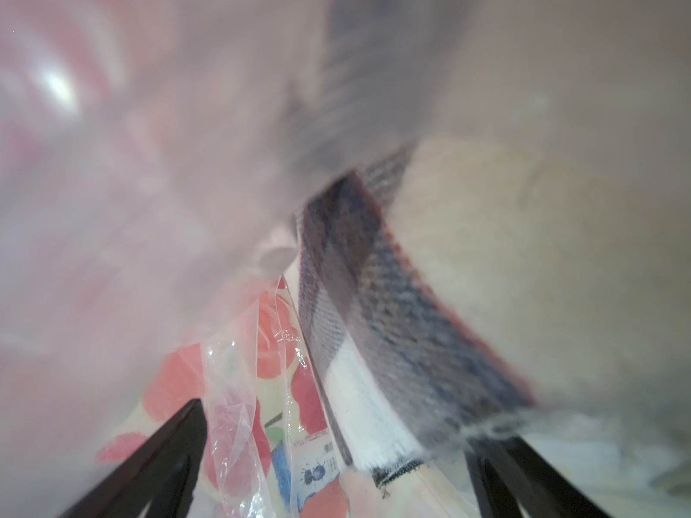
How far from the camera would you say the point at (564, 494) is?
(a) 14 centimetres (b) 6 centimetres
(b)
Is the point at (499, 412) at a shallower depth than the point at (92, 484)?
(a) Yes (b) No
(a)
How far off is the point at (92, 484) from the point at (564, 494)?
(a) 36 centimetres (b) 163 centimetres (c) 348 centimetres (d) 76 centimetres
(a)
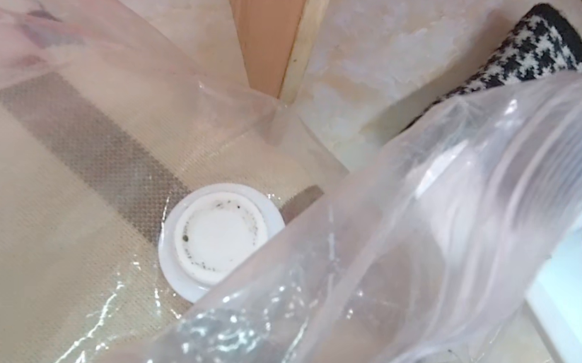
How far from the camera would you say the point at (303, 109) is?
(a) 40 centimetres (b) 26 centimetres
(a)
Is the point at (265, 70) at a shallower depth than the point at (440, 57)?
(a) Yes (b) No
(a)
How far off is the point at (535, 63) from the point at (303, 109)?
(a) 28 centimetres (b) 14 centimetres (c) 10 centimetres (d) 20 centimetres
(d)
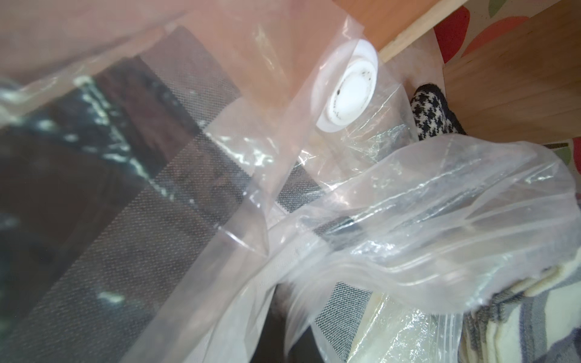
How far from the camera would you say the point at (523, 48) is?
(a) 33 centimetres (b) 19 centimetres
(a)
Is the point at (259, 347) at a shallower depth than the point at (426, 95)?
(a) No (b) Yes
(b)
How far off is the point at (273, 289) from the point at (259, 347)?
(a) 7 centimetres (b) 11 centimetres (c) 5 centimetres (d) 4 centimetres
(d)
